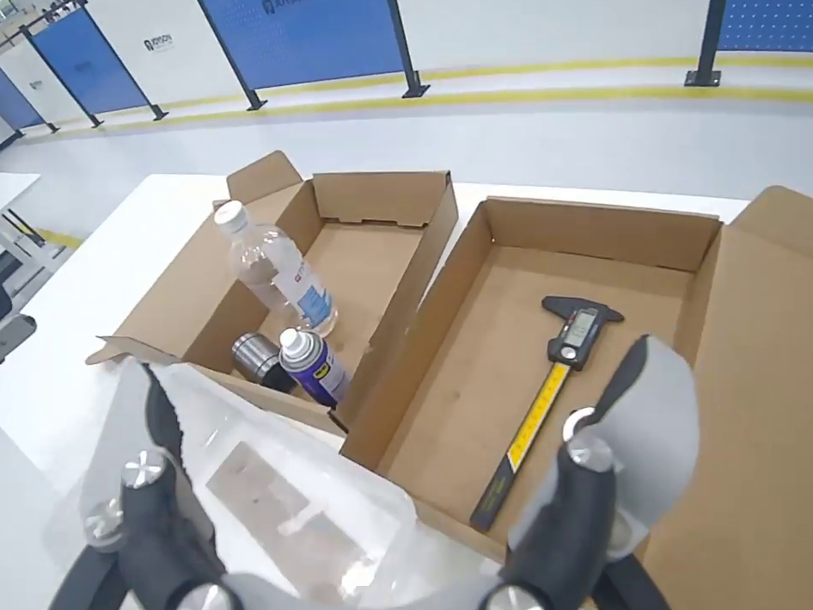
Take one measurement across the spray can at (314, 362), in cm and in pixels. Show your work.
True size ≈ 4.1 cm
Edge pixels: (296, 380), (330, 348)
Size in pixels = sqrt((330 - 296)^2 + (380 - 348)^2) = 47 px
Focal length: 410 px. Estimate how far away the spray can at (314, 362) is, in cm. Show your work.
Distance from the camera = focal length * true size / size in pixels = 410 * 4.1 / 47 = 35.8 cm
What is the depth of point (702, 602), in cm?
21.2
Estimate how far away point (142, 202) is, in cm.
91.4
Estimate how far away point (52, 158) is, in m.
4.46
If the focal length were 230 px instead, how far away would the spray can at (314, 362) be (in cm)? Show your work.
Distance from the camera = focal length * true size / size in pixels = 230 * 4.1 / 47 = 20.1 cm
